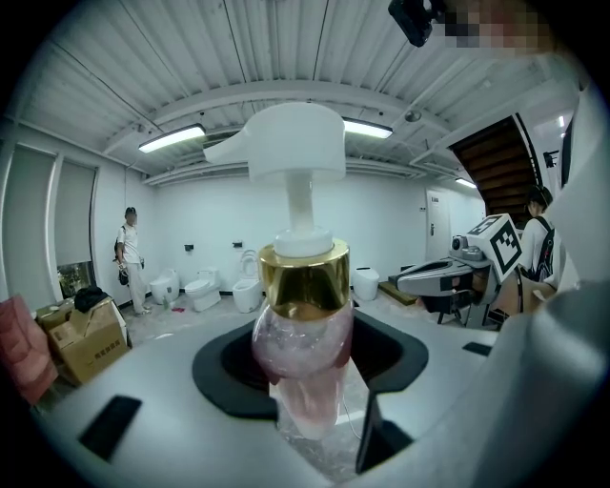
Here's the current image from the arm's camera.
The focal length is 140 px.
> Can you tell how far the spot at (353, 153) is from the camera (m)? Roughly is fine. Leave out the unit.
2.5
> Determine the distance from the spot at (197, 276) to the spot at (186, 274). (Unit: m) Roughly is fine. Leave out the unit.
0.6
> Tell me: the spot at (192, 153) or the spot at (186, 274), which is nearer the camera?
spot at (192, 153)
> Could you check which is nearer to the camera, the spot at (382, 170) or the spot at (197, 276)?
spot at (197, 276)
